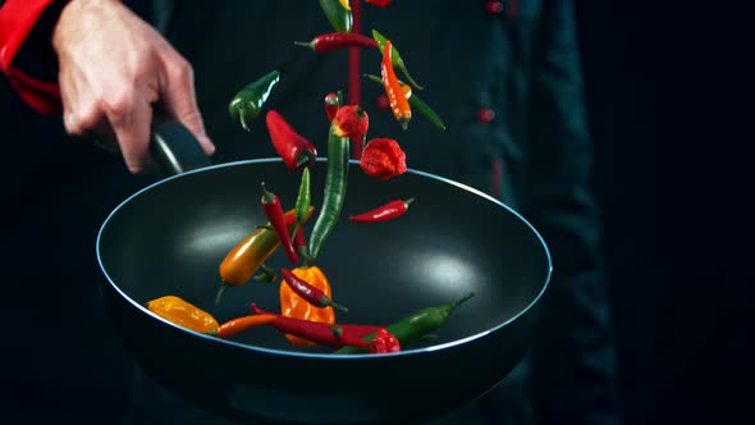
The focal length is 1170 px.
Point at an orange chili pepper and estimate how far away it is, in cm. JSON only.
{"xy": [394, 88], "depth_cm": 77.0}
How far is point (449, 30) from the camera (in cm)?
106.7
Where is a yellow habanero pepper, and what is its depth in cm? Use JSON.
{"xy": [302, 305], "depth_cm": 81.4}
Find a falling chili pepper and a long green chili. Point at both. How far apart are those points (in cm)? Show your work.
Falling chili pepper: at (332, 191), depth ~ 80.3 cm
Long green chili: at (415, 325), depth ~ 76.1 cm
Offset in the image plane ~ 10.4 cm
Depth offset = 80.3 - 76.1 = 4.2 cm
Straight-line distance = sqrt(offset in the image plane**2 + depth offset**2) = sqrt(10.4**2 + 4.2**2) = 11.2 cm
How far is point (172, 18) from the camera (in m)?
1.04
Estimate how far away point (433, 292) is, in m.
0.84
